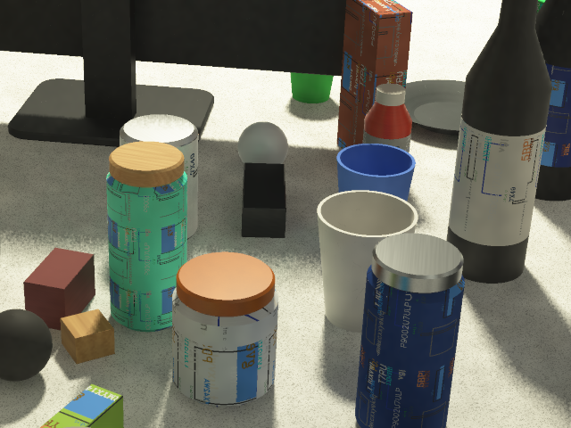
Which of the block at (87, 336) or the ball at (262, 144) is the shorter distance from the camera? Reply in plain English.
The block is in front.
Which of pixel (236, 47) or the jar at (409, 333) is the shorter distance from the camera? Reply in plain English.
The jar at (409, 333) is in front.
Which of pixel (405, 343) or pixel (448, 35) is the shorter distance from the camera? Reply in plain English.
Pixel (405, 343) is in front.
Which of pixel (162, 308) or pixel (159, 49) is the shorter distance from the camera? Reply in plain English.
Pixel (162, 308) is in front.
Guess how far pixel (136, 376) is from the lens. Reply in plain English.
About 37.8 in from the camera.
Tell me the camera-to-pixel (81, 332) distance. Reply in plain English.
It's about 38.1 in away.
